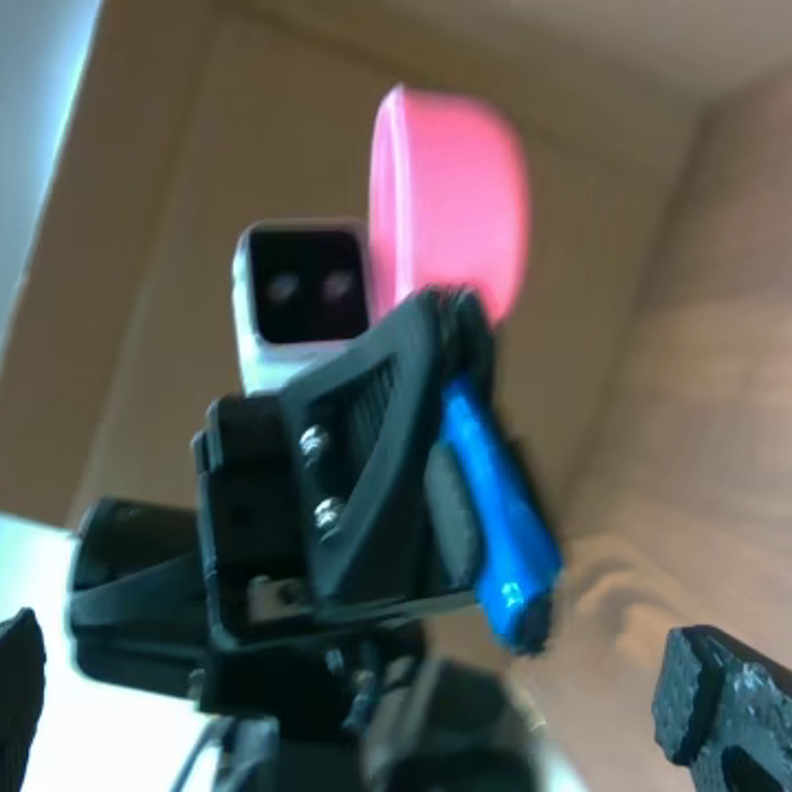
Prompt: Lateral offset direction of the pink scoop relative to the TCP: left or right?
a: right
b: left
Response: a

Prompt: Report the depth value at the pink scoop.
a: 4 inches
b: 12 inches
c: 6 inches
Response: c

